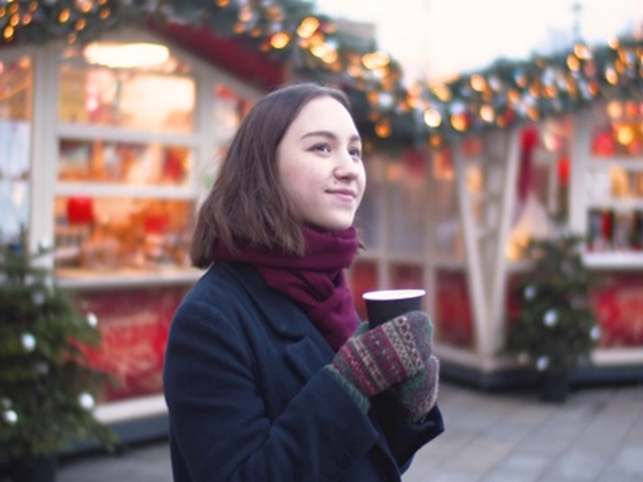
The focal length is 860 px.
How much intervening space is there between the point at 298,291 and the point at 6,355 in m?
3.44

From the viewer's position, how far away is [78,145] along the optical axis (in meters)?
5.90

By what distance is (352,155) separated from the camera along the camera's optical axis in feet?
5.98

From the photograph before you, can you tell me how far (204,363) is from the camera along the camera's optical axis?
156 cm

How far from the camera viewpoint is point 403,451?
71.8 inches

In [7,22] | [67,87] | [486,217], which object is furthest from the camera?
[486,217]

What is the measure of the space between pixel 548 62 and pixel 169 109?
11.0ft

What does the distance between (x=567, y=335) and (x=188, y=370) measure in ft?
21.1

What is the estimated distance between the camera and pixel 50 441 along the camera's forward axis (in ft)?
15.5

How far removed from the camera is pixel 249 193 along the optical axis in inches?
68.6

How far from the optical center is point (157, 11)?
5232mm

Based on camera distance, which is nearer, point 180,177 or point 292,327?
point 292,327

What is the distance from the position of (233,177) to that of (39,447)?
11.3 ft

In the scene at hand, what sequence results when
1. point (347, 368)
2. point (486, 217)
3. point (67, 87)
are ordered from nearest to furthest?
point (347, 368), point (67, 87), point (486, 217)

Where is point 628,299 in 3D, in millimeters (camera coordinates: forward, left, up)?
(8503, -3028, -574)

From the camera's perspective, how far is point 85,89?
5.89 metres

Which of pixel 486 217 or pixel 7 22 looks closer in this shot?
pixel 7 22

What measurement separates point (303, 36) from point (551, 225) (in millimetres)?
3508

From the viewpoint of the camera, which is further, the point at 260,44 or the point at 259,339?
the point at 260,44

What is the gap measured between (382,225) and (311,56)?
409cm

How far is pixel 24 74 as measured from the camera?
5519 millimetres

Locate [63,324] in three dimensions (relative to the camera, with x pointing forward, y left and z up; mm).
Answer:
(4854, 1448, -470)

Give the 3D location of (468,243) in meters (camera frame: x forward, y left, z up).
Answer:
(8.04, -1.37, -0.02)
